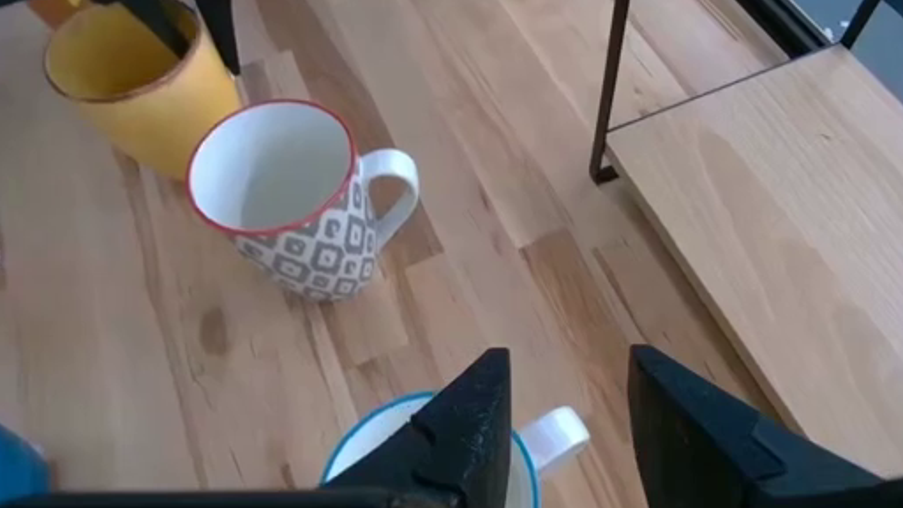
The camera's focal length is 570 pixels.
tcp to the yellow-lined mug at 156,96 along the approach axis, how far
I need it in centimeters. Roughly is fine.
I'd say 24 centimeters.
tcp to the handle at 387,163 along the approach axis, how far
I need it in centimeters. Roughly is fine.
I'd say 20 centimeters.
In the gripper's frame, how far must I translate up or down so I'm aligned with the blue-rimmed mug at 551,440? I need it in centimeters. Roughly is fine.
In gripper coordinates, the vertical correction needed to align with the blue-rimmed mug at 551,440 is 9 centimeters down.
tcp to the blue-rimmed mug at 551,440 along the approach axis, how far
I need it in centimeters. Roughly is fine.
I'd say 10 centimeters.
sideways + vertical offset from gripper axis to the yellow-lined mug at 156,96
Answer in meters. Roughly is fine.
Shift 0.21 meters to the left and 0.04 meters up.
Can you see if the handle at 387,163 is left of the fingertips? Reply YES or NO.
YES
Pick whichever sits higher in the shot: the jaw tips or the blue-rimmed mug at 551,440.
In the shot, the jaw tips appear higher than the blue-rimmed mug at 551,440.
